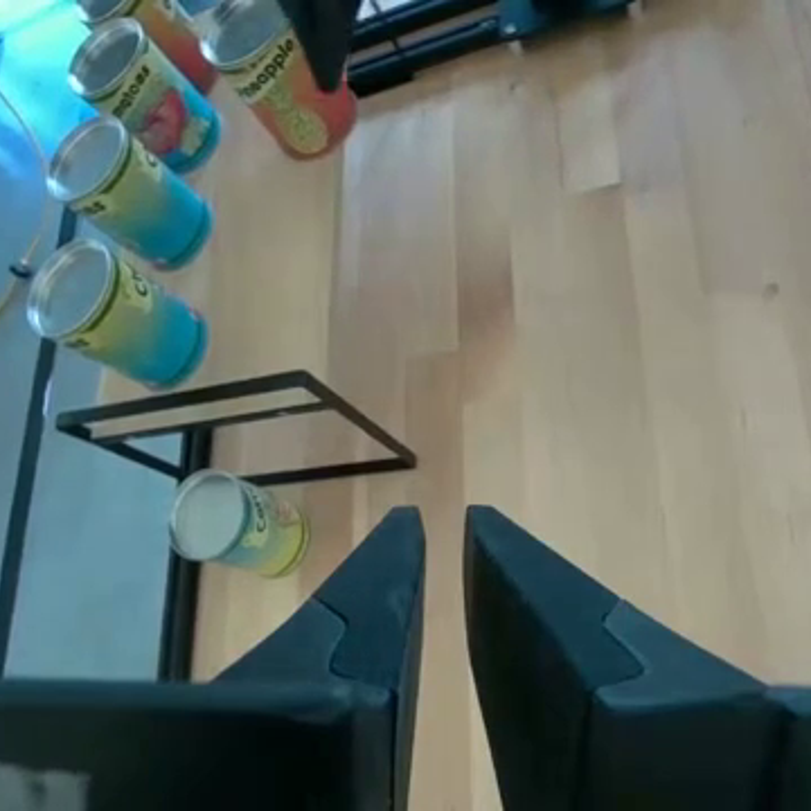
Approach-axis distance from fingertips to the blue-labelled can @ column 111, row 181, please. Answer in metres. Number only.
0.406
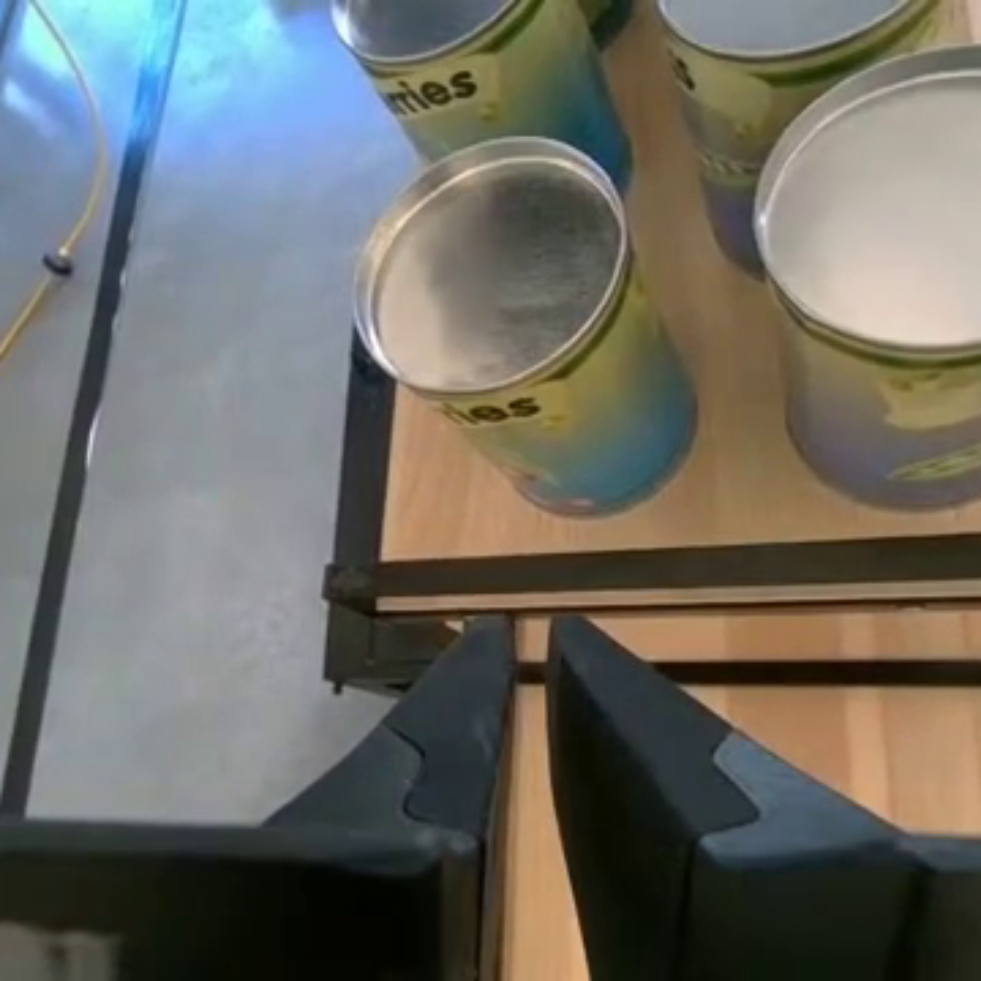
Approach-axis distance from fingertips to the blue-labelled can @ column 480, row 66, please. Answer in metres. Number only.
0.171
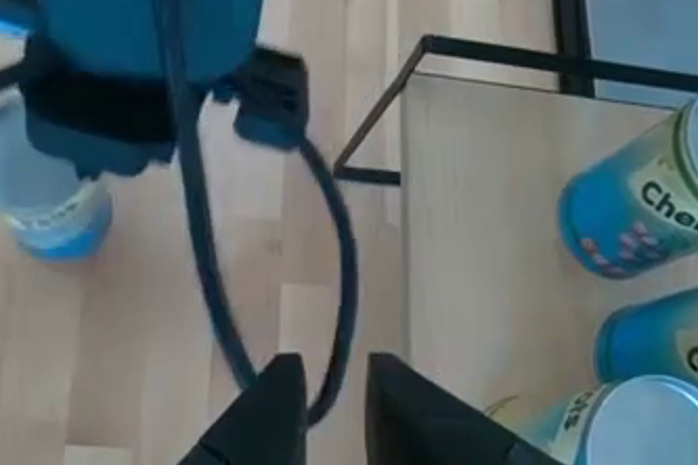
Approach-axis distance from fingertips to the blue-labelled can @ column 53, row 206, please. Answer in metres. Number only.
0.270
